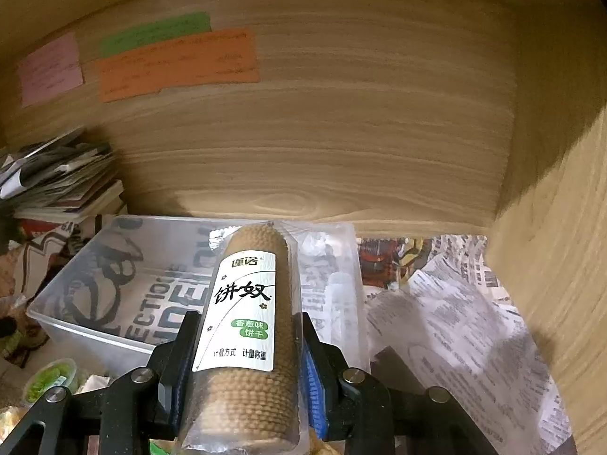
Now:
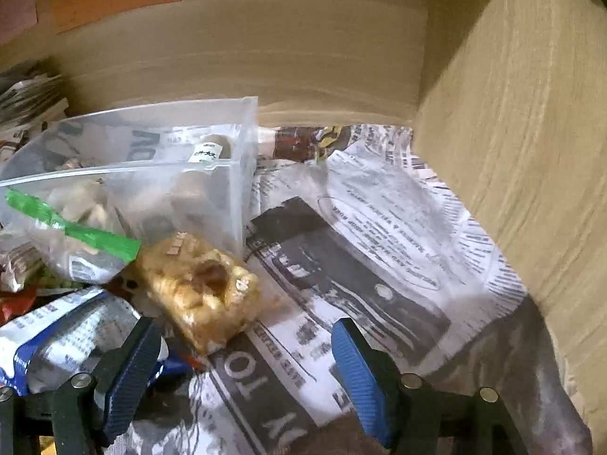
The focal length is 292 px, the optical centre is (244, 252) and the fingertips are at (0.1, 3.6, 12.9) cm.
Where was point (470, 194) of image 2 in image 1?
[540, 328]
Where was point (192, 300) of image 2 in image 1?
out of view
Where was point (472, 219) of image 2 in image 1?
[538, 354]
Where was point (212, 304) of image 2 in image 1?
out of view
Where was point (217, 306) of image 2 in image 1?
out of view
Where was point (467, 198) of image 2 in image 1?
[537, 331]
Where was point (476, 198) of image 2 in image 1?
[546, 333]
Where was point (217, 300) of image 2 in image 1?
out of view
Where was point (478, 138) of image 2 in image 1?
[558, 276]
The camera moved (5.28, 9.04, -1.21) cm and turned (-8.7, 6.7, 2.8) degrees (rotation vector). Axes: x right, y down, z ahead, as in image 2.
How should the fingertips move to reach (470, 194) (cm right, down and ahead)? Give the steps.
Match in image 1: (540, 328)
Lens distortion: too large to triangulate
Depth ≈ 21.9 cm
Right of the camera ≈ 22.1 cm
Down from the camera ≈ -5.6 cm
Offset = (right, down, depth) - fingertips = (22.1, -5.6, 21.9) - (0.1, 3.6, 12.9) = (22.0, -9.2, 9.0) cm
If I closed now, would that point be between the fingertips? no
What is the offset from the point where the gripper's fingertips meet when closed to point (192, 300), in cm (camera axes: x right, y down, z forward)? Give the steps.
Match in image 1: out of view, so can't triangulate
Depth ≈ 13.6 cm
Right of the camera = (x - centre x) · depth / focal length = (192 - 244) · 13.6 / 292 = -2.4 cm
Down from the camera = (y - centre y) · depth / focal length = (300 - 252) · 13.6 / 292 = 2.2 cm
Offset = (right, down, depth) - fingertips = (-2.4, 2.2, 13.6) - (0.1, 3.6, 12.9) = (-2.5, -1.4, 0.7) cm
If I closed now, would that point be between the fingertips? maybe
